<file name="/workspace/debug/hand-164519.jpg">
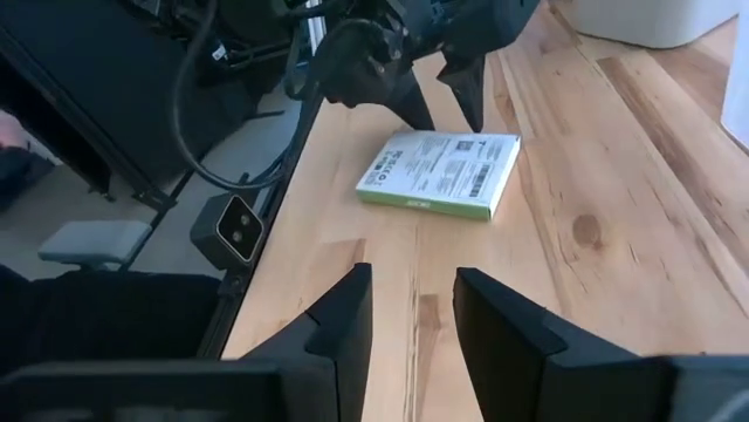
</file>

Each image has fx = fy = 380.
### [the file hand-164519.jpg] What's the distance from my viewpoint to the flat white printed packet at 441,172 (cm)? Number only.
30.8

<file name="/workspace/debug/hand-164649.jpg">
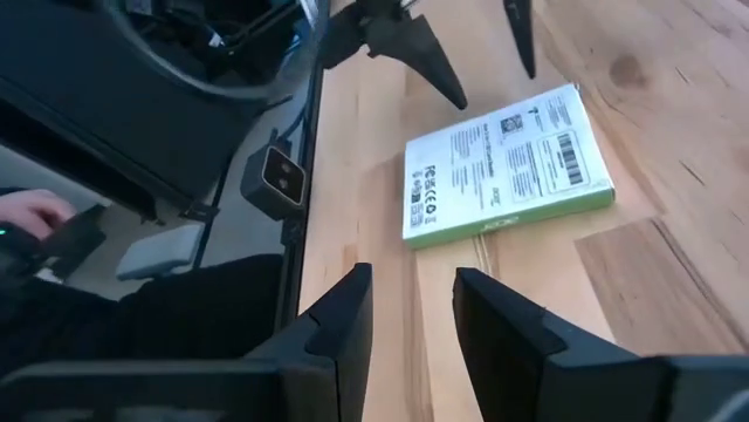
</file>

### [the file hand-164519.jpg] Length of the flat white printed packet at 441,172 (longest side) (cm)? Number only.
11.8

